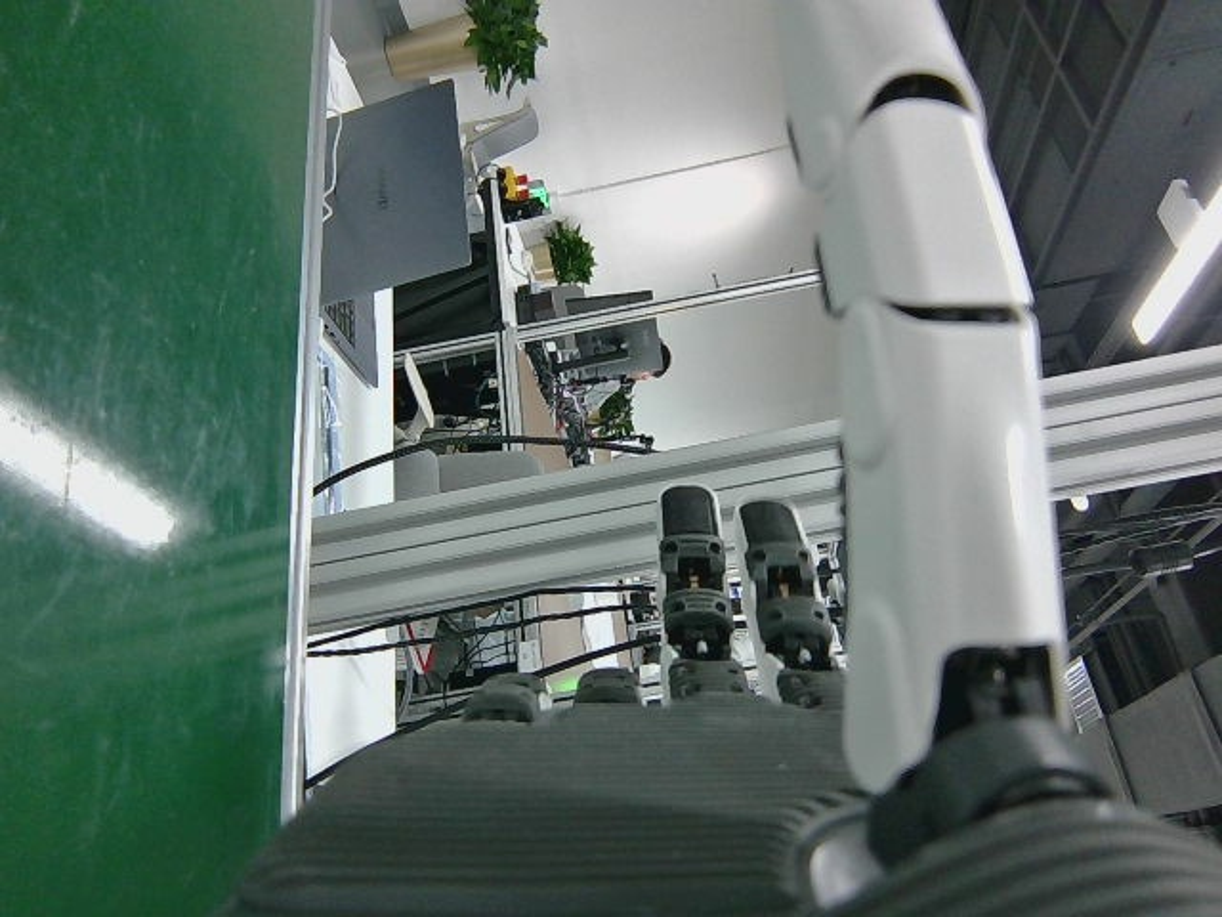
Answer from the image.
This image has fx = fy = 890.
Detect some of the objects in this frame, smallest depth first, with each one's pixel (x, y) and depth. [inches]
1. fluorescent ceiling light: [65, 470], 8.7 in
2. aluminum profile beam: [293, 757], 12.2 in
3. aluminum profile beam: [1159, 419], 18.2 in
4. gray laptop: [398, 201], 46.2 in

